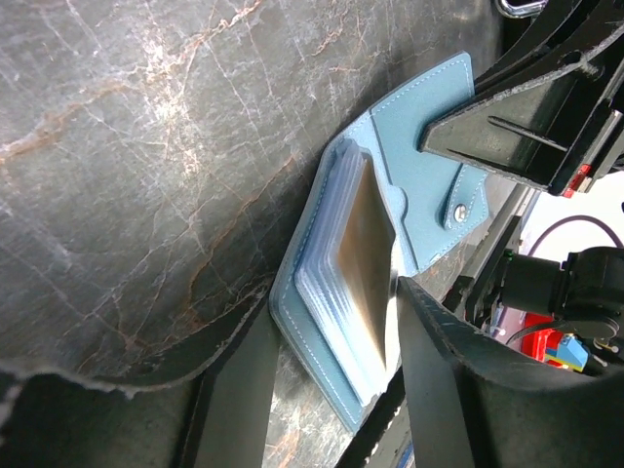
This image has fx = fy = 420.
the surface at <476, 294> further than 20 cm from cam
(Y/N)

Y

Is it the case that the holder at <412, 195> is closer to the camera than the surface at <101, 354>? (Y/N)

N

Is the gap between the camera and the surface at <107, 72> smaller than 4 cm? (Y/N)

N

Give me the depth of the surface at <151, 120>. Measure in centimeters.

I'd estimate 10.6 cm.

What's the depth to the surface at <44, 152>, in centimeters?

The camera is 8.9 cm from the surface at <44, 152>.

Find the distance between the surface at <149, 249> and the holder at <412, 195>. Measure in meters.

Approximately 0.136 m.

